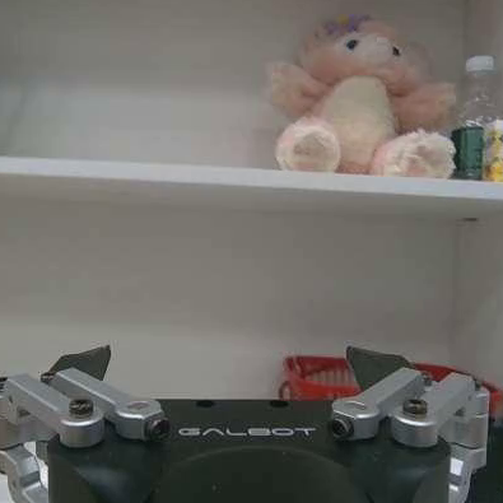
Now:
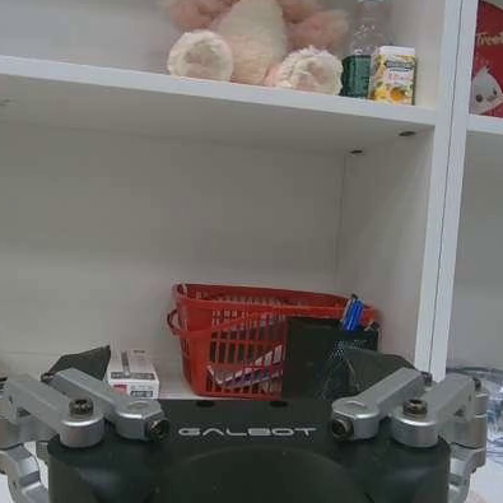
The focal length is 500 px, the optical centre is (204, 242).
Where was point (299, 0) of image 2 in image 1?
[404, 75]
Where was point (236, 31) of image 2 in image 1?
[340, 113]
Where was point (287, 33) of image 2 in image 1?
[392, 110]
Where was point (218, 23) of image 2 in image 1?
[322, 105]
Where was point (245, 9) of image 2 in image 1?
[348, 90]
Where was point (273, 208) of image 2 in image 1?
[382, 277]
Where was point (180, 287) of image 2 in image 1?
[290, 359]
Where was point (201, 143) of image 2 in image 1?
[307, 215]
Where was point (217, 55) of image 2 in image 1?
[325, 146]
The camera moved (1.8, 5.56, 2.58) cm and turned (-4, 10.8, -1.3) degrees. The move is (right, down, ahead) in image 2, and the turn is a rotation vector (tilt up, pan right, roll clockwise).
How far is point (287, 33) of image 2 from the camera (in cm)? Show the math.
Match in image 1: (392, 110)
Lens distortion: small
Corrected for the turn = (392, 110) rotated by (4, -10.8, 1.3) degrees = (296, 83)
Disparity in y = 83 - 33 = 50 px
Pixels from centre = 83 - 242 = -159 px
Depth = (focal length * move down - pixels from centre * move ahead) / disparity = (500 * 5.56 - (-159) * 2.58) / 50 = (2780 - (-410.22)) / 50 = 3190.22 / 50 = 63.8 cm
